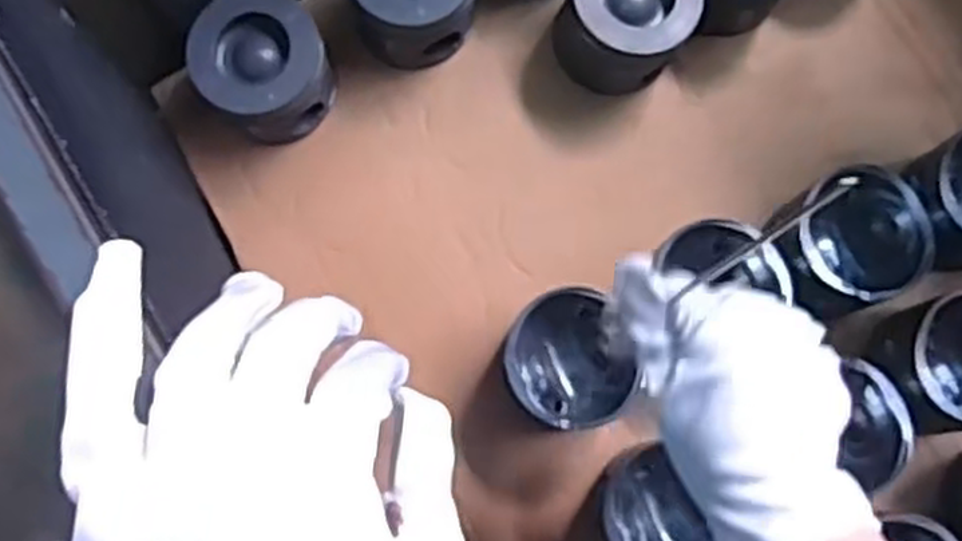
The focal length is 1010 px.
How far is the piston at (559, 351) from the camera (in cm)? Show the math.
Edge pixels: (567, 288), (567, 432)
True size ≈ 9.3 cm
Size in the image = 432 − 288 = 144 px
Distance from the camera = focal length × true size / size in the image = 1010 × 9.3 / 144 = 65.2 cm
